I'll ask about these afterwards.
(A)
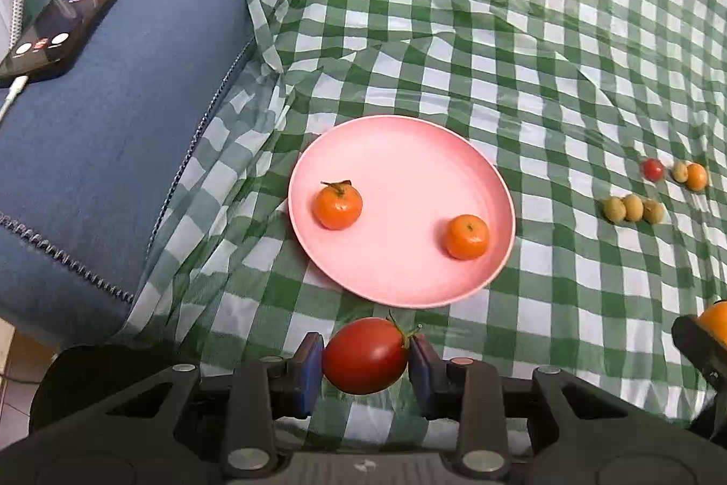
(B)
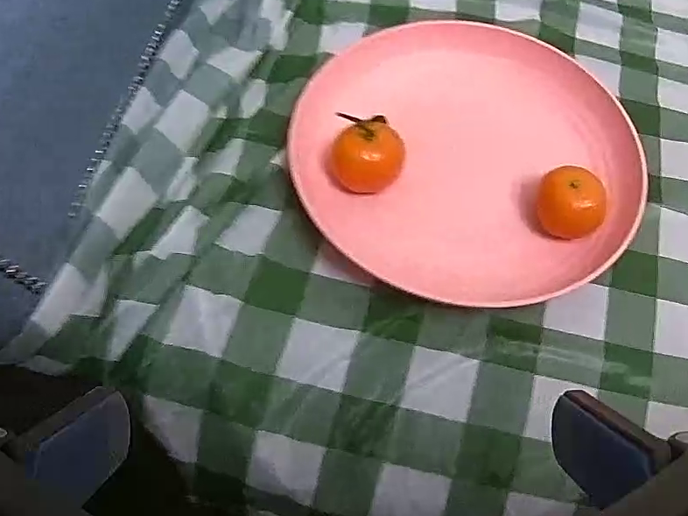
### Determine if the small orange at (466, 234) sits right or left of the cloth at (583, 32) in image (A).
left

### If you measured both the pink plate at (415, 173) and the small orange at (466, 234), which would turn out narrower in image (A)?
small orange

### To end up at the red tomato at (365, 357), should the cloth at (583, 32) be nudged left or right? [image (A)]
left

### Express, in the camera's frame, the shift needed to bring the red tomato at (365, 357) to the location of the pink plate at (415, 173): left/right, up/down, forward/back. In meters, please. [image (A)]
0.047 right, 0.104 up, 0.244 forward

